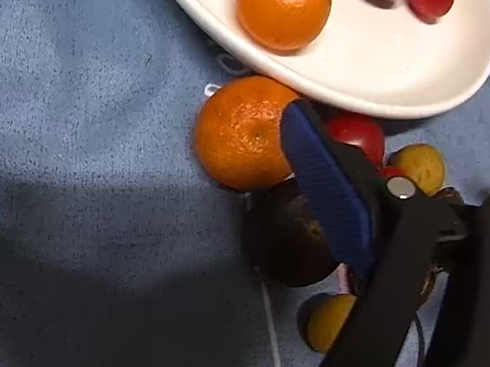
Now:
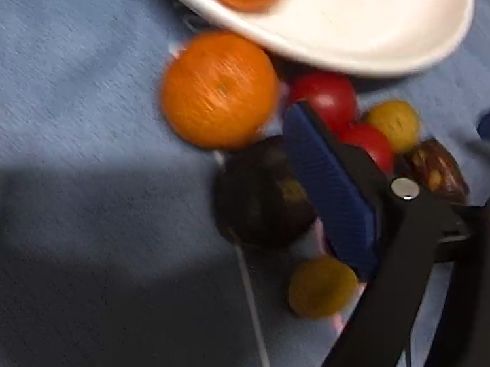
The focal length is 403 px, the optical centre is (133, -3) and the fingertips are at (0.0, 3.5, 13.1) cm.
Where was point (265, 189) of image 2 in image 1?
[291, 229]
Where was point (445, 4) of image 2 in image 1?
[471, 42]
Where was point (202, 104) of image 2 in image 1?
[235, 146]
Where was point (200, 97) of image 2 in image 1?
[233, 139]
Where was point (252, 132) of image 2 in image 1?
[282, 173]
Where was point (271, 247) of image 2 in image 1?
[293, 285]
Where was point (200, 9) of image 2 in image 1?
[233, 49]
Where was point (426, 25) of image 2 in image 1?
[453, 64]
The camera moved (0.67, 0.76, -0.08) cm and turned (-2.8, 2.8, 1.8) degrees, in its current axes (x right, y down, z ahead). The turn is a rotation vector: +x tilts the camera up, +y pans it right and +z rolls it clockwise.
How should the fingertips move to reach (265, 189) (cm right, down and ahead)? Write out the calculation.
Match in image 1: (291, 229)
Lens distortion: too large to triangulate
Estimated depth ≈ 12.1 cm
Right of the camera ≈ 4.5 cm
Down from the camera ≈ 6.6 cm
From the fingertips = (right, down, depth) - fingertips = (4.5, 6.6, 12.1) - (0.0, 3.5, 13.1) = (4.5, 3.1, -1.0) cm
Would closing now pinch that exact spot? no
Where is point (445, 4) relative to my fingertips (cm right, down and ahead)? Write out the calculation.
Match in image 1: (471, 42)
Lens distortion: too large to triangulate
Estimated depth ≈ 19.1 cm
Right of the camera ≈ 18.9 cm
Down from the camera ≈ 0.4 cm
From the fingertips = (right, down, depth) - fingertips = (18.9, 0.4, 19.1) - (0.0, 3.5, 13.1) = (18.9, -3.1, 6.0) cm
Would closing now pinch that exact spot? no
